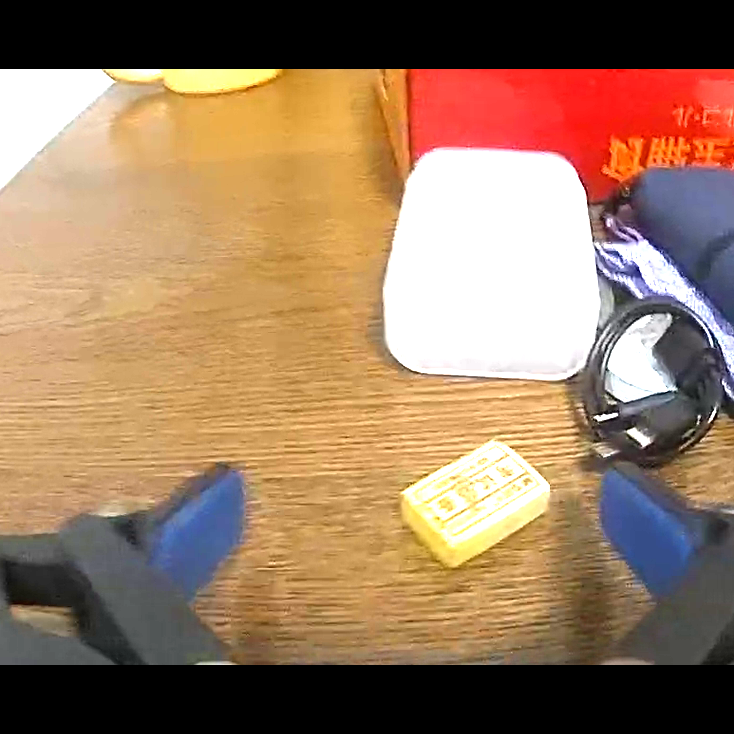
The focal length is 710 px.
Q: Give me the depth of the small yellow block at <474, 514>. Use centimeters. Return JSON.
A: {"answer_cm": 16.5}
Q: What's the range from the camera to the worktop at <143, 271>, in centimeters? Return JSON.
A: {"answer_cm": 28.4}
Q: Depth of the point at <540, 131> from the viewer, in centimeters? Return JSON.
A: {"answer_cm": 27.7}
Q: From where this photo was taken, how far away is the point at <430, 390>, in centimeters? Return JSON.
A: {"answer_cm": 21.7}
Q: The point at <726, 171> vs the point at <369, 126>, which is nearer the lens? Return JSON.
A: {"answer": "point at <726, 171>"}
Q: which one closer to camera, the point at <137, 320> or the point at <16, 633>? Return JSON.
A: {"answer": "point at <16, 633>"}
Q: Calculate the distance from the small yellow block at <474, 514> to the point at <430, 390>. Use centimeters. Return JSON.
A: {"answer_cm": 6.0}
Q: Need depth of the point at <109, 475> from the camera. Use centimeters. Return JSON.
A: {"answer_cm": 19.7}
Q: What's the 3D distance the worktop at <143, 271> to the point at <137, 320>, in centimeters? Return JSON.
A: {"answer_cm": 3.5}
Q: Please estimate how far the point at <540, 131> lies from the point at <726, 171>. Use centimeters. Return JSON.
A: {"answer_cm": 8.2}
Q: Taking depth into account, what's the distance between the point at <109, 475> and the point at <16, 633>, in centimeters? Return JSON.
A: {"answer_cm": 13.7}
